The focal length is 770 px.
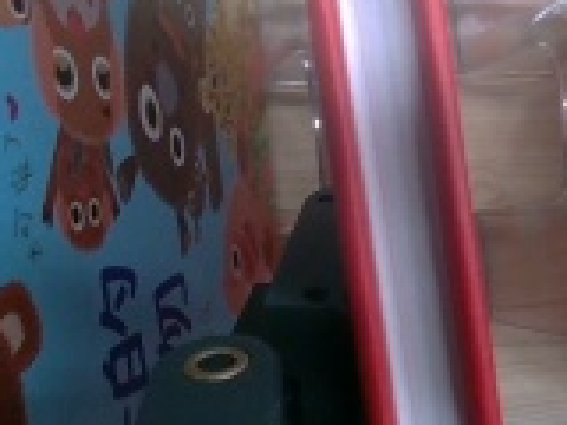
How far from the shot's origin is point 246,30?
26.5 cm

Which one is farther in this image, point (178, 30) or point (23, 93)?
point (178, 30)

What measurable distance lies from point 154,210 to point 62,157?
39 mm

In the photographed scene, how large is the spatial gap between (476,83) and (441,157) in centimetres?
25.6

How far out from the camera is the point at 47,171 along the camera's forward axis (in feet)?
0.41

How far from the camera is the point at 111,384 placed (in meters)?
0.14

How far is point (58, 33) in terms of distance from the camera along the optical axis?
0.435ft

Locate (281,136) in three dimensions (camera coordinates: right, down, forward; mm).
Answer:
(1, -29, 296)

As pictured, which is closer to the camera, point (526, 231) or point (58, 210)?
point (58, 210)

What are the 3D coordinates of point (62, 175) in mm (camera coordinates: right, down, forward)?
(-34, -6, 129)

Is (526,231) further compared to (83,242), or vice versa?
(526,231)

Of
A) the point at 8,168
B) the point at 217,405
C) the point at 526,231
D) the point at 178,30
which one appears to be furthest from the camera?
the point at 526,231

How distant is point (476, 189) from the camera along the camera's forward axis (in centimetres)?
31.2

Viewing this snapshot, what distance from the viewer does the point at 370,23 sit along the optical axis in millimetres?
70

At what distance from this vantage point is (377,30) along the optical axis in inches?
2.78

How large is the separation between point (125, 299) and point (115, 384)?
0.02 metres

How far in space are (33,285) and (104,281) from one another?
0.02 metres

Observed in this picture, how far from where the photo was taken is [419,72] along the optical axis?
0.07 m

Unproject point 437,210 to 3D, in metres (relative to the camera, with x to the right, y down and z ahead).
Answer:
(0.015, 0.000, 0.072)

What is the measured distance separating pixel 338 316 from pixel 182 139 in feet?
0.38

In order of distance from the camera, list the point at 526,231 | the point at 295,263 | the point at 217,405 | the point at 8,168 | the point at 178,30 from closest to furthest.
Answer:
the point at 217,405 → the point at 295,263 → the point at 8,168 → the point at 178,30 → the point at 526,231

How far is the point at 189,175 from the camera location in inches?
7.53

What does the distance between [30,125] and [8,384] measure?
37 mm
